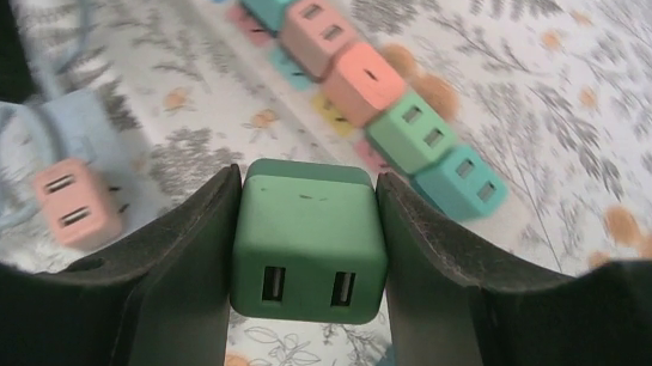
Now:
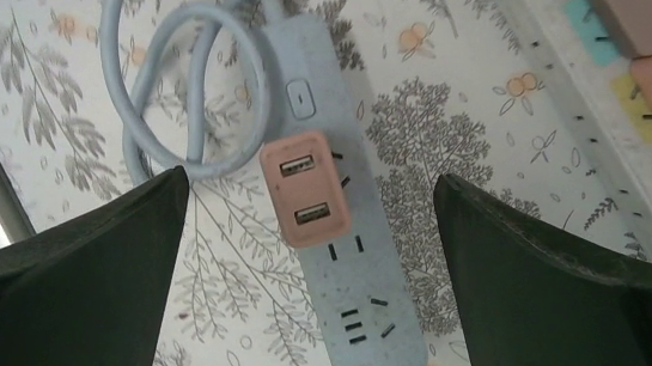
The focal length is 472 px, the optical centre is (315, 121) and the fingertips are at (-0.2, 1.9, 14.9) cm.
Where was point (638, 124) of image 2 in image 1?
[334, 125]
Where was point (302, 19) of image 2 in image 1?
[76, 94]
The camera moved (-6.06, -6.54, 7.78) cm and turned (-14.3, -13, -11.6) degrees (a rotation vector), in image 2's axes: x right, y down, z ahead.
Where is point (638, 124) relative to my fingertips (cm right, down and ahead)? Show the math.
Same point in image 1: (334, 125)
Lens distortion: small
With the camera's turn undone = (334, 125) rotated by (14.3, 13, 11.6) degrees = (457, 19)
Parallax in x = 457 - 638 = -181 px
Pixels from centre = 457 - 315 = 142 px
Depth = (focal length * move right - pixels from centre * move ahead) / parallax = (472 * (-6.06) - 142 * 7.78) / (-181) = (-2860.32 - 1104.76) / (-181) = -3965.08 / (-181) = 21.9 cm
Right of the camera = (x - centre x) * depth / focal length = (638 - 315) * 21.9 / 472 = 15.0 cm
Down from the camera = (y - centre y) * depth / focal length = (124 - 121) * 21.9 / 472 = 0.1 cm
From the fingertips = (right, down, depth) - fingertips = (15.0, 0.1, 21.9) - (-0.2, 1.9, 14.9) = (15.2, -1.8, 7.0) cm
Would closing now pinch that exact spot? no
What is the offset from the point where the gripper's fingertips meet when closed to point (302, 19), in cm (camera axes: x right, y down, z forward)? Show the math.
Same point in image 1: (76, 94)
Lens distortion: small
With the camera's turn undone = (76, 94) rotated by (14.3, 13, 11.6) degrees = (211, -58)
Parallax in x = 211 - 302 = -91 px
Pixels from centre = 211 - 315 = -104 px
Depth = (focal length * move right - pixels from centre * move ahead) / parallax = (472 * (-6.06) - (-104) * 7.78) / (-91) = (-2860.32 - (-809.12)) / (-91) = -2051.2 / (-91) = 22.5 cm
Right of the camera = (x - centre x) * depth / focal length = (302 - 315) * 22.5 / 472 = -0.6 cm
Down from the camera = (y - centre y) * depth / focal length = (19 - 121) * 22.5 / 472 = -4.9 cm
From the fingertips = (right, down, depth) - fingertips = (-0.6, -4.9, 22.5) - (-0.2, 1.9, 14.9) = (-0.4, -6.8, 7.6) cm
Would closing now pinch that exact spot? no
